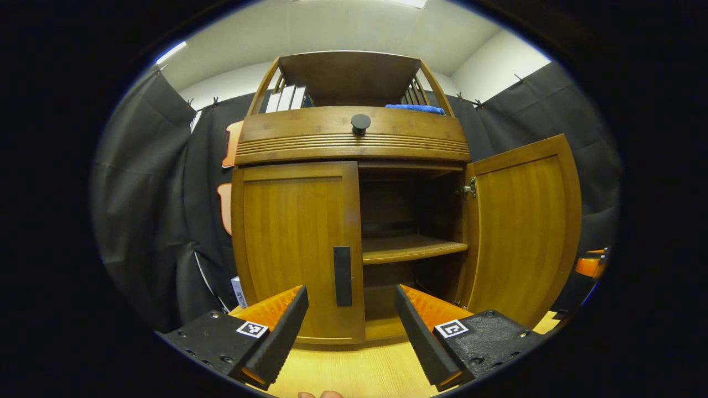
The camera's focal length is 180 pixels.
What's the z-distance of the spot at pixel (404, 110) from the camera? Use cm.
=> approximately 36.5 cm
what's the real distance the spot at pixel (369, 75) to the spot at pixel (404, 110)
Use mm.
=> approximately 481 mm
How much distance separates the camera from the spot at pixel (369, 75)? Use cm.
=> approximately 61.7 cm
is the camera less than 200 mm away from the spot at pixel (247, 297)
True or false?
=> false
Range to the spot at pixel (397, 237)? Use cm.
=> approximately 60.0 cm
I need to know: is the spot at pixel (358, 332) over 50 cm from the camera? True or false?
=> false
